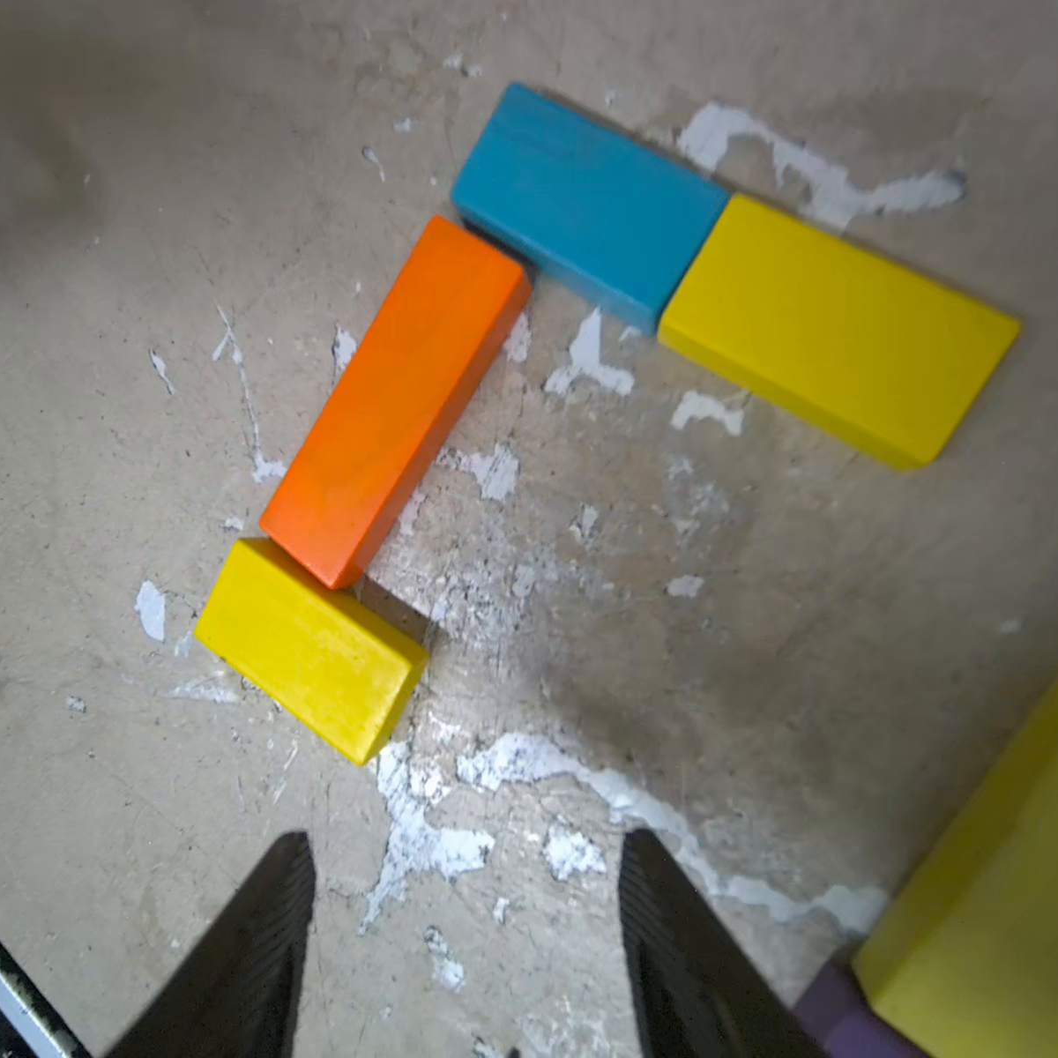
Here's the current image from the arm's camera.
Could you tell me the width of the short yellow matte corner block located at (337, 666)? 1.3 inches wide.
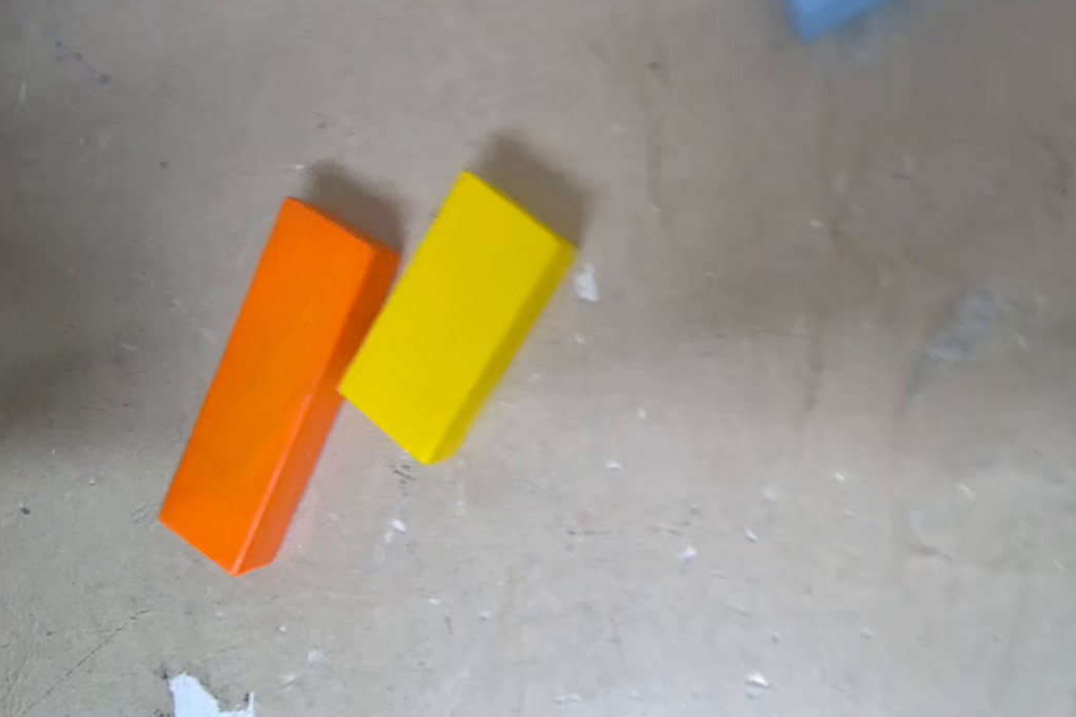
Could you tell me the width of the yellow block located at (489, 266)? 1.3 inches wide.
